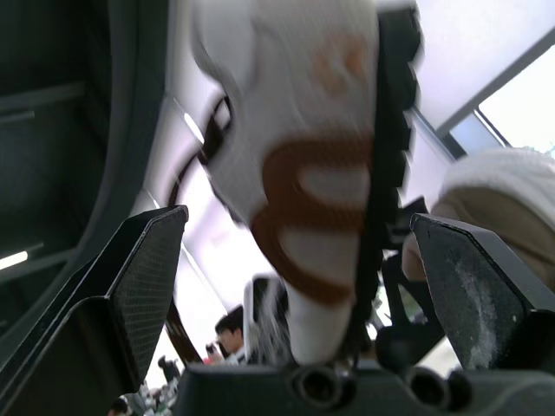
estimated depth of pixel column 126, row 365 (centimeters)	6.9
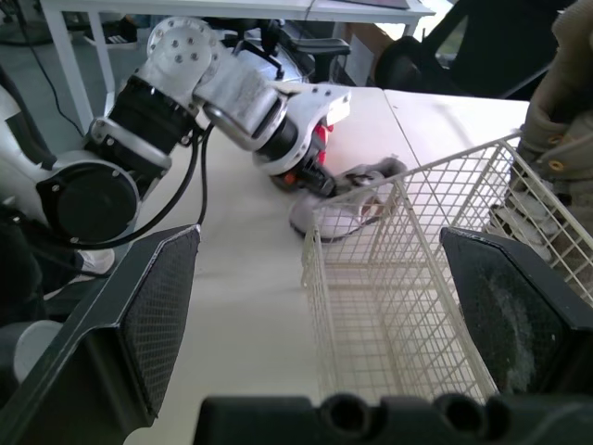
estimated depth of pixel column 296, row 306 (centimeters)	35.9
